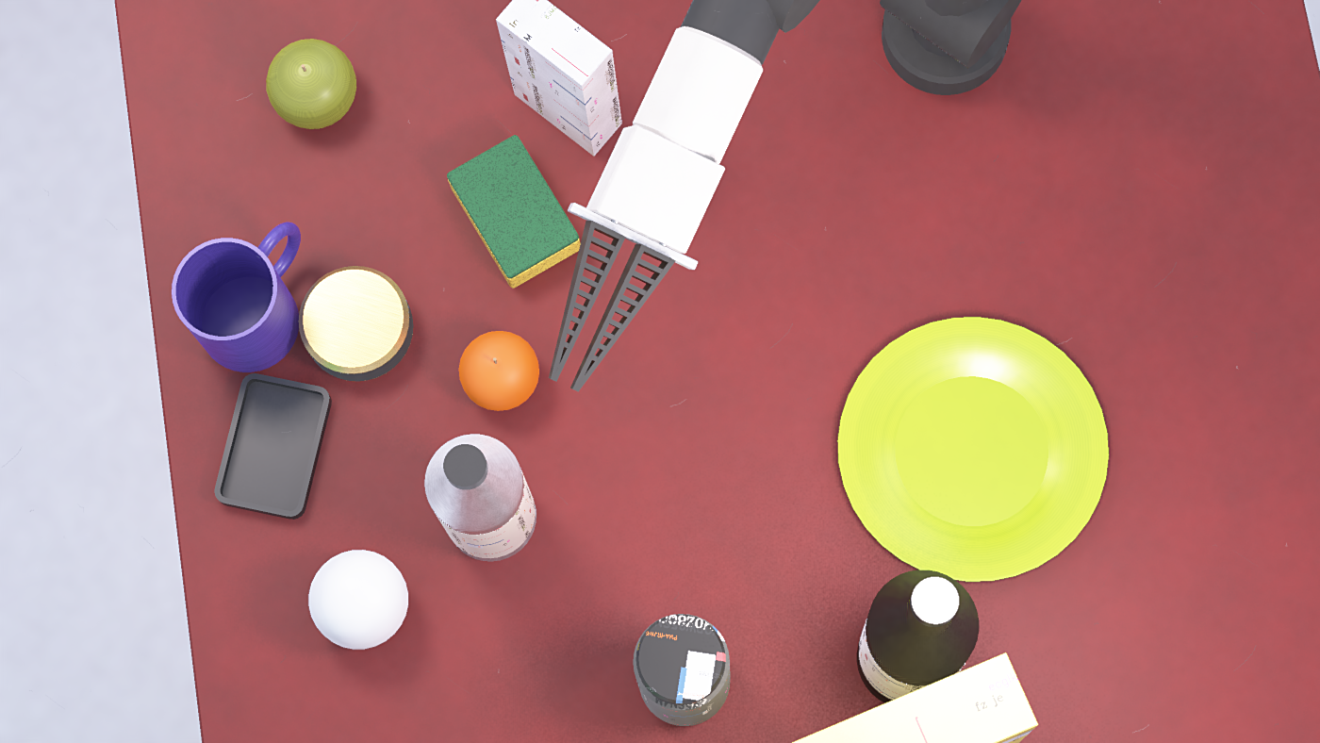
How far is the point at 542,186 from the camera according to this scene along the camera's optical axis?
209.6 centimetres

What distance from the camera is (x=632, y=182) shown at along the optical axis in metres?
1.715

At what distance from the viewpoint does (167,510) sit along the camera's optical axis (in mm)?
3051

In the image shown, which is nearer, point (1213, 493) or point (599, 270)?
point (599, 270)

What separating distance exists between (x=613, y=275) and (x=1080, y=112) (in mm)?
388

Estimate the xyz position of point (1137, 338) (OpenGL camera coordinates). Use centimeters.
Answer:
(36.7, 2.5, -209.0)

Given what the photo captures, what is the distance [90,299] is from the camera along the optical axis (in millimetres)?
3109

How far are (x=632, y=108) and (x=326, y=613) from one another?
0.469 m

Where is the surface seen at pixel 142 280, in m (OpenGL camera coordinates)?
(-0.592, 0.104, -3.112)

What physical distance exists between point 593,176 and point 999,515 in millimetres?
412

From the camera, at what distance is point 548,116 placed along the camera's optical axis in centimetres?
213.0

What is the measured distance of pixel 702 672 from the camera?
1.902 metres

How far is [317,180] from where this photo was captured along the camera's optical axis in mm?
2138

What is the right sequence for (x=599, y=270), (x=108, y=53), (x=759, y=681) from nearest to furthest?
(x=599, y=270) → (x=759, y=681) → (x=108, y=53)

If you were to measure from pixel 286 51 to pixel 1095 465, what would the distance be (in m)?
0.697

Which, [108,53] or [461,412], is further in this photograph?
[108,53]

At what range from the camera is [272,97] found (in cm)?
210.6

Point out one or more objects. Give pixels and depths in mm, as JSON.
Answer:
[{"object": "can", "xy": [355, 323], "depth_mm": 2074}, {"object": "box", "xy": [561, 72], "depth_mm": 1979}]
